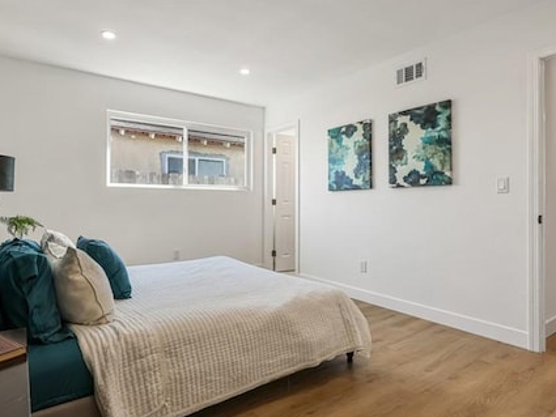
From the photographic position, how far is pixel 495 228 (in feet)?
9.85

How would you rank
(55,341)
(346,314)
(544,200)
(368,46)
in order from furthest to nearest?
1. (368,46)
2. (544,200)
3. (346,314)
4. (55,341)

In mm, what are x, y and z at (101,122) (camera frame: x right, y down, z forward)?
(-2069, -1008, 3914)

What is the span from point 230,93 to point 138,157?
1.50 m

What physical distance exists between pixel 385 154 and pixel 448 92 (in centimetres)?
79

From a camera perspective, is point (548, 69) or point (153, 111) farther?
point (153, 111)

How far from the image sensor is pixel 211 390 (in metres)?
1.68

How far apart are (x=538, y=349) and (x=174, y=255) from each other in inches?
144

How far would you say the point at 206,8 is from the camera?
2592 mm

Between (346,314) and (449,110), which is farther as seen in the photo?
(449,110)

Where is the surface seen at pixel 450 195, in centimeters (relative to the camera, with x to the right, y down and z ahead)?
(150, -12, 326)

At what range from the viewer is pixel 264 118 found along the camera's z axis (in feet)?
17.8

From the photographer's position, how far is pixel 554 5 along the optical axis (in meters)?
2.68

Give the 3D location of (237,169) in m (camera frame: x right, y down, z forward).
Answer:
(-0.63, -0.59, 5.23)

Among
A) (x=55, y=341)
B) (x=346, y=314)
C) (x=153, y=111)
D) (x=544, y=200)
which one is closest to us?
(x=55, y=341)

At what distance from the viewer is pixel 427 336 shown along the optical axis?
3015 mm

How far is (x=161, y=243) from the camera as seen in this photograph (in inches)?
172

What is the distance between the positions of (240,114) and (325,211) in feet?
6.38

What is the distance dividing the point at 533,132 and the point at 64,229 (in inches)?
173

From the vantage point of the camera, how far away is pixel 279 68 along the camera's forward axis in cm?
386

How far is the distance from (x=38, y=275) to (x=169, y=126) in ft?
11.4

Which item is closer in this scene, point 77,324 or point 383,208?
point 77,324

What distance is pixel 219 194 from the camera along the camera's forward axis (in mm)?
4895
